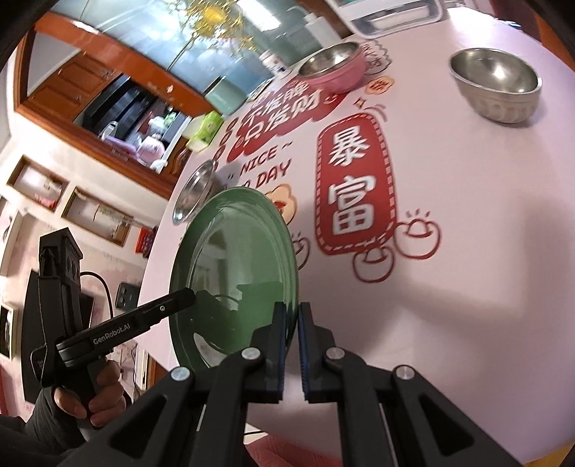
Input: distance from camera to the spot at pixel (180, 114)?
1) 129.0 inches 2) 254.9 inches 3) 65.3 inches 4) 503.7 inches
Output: 3)
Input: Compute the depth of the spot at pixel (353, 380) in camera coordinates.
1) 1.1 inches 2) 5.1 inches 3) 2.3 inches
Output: 3)
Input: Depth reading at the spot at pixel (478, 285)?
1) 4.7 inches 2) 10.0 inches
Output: 1)
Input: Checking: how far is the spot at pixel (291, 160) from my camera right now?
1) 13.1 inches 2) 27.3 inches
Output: 1)
